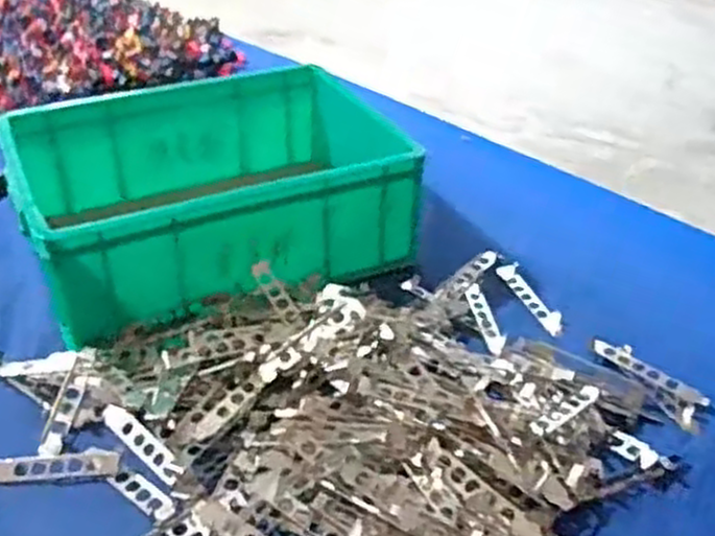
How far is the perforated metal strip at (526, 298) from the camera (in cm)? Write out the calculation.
Edges: (501, 265), (561, 333)
Physical size ≈ 10.1 cm
Size in the image = √((561 − 501)² + (333 − 265)²) = 91 px
Focal length ≈ 810 px
Distance = focal length × physical size ÷ size in the image = 810 × 10.1 ÷ 91 = 89.9 cm
